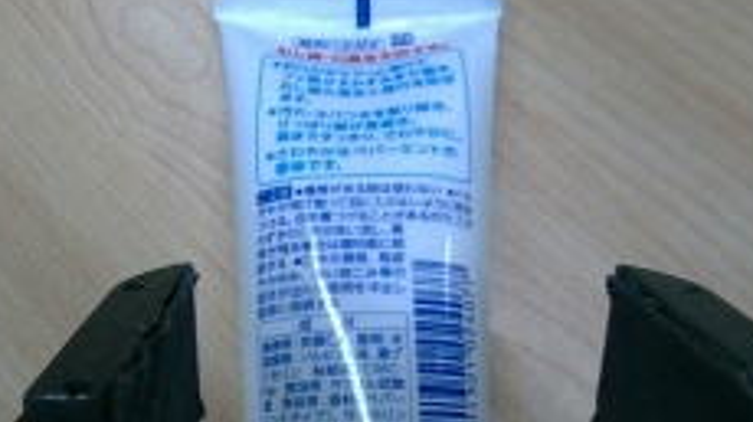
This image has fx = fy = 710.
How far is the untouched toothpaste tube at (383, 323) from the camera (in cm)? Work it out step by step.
Physical size ≈ 4.1 cm
Endpoints: (243, 323), (479, 323)
Apparent size = 479 − 243 = 236 px
Depth = focal length × physical size ÷ apparent size = 710 × 4.1 ÷ 236 = 12.3 cm
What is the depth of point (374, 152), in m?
0.13
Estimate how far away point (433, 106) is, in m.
0.14
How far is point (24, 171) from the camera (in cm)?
15.7
